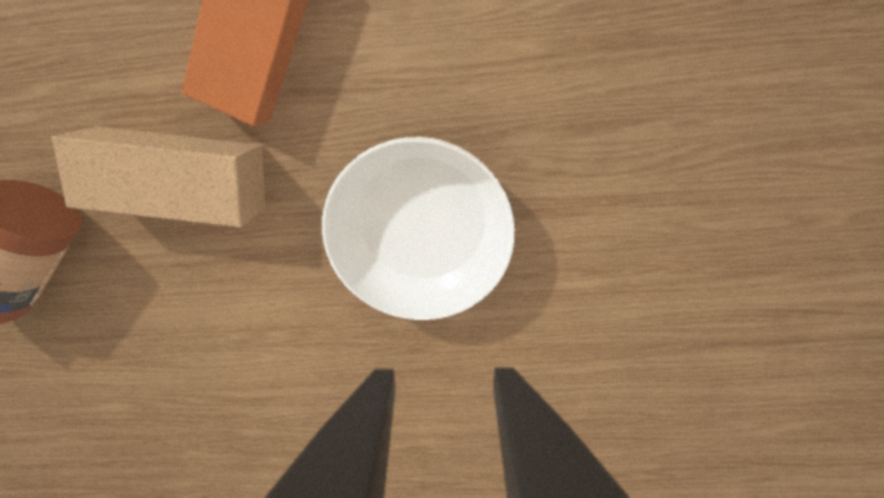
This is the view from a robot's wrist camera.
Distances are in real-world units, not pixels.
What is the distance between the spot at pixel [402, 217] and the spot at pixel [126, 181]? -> about 16.4 cm
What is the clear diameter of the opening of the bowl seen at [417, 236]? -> about 11.3 cm
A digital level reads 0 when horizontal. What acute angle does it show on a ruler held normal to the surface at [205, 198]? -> about 90 deg
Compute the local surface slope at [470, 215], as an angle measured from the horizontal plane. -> about 0 deg
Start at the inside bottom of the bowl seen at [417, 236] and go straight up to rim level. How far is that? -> about 2.8 cm
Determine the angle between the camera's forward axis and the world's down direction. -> about 23 deg
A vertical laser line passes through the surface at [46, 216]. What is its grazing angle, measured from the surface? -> about 0 deg
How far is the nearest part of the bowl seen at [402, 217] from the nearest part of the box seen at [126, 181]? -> about 4.8 cm
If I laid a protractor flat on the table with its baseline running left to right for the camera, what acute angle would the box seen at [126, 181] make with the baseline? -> about 6 deg
